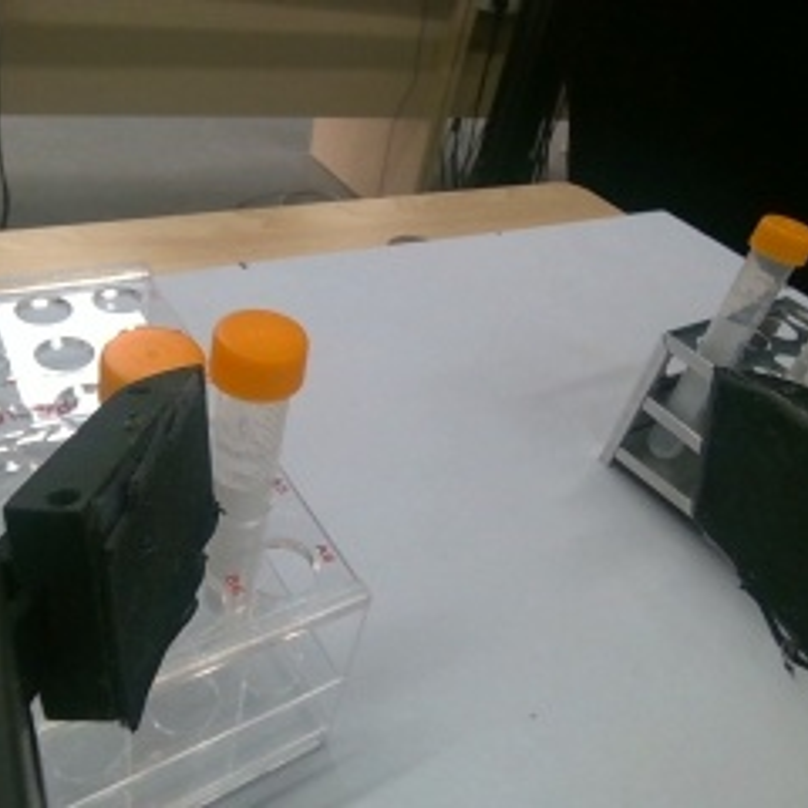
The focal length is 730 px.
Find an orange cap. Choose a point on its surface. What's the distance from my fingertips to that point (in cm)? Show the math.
Where the fingertips would meet: pixel (442, 452), depth ≈ 11.4 cm
Orange cap: pixel (257, 338), depth ≈ 15.7 cm
Forward = object depth - fingertip depth = 15.7 - 11.4 = 4.3 cm
Right of the fingertips ≈ -3.6 cm
Down from the fingertips ≈ -2.2 cm
Total distance = √(forward² + right² + down²) = √(4.3² + (-3.6)² + (-2.2)²) = 6.0 cm
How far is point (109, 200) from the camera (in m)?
1.870
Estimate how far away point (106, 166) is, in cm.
202.9
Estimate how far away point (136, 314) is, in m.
0.241
